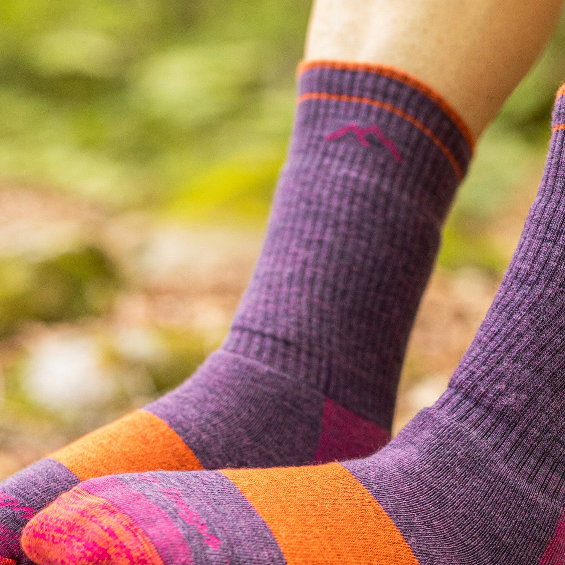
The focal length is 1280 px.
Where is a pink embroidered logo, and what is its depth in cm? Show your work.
Location: (364, 138)
Opposite edges: (326, 136), (402, 157)
Span in the image = sqrt((402 - 326)^2 + (157 - 136)^2) = 79 px
Real span: about 3.8 cm
Distance = focal length * real span / span in the image = 1280 * 3.8 / 79 = 61.6 cm
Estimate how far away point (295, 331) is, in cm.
60.2
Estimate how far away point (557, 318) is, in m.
0.522
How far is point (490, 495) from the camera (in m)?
0.539
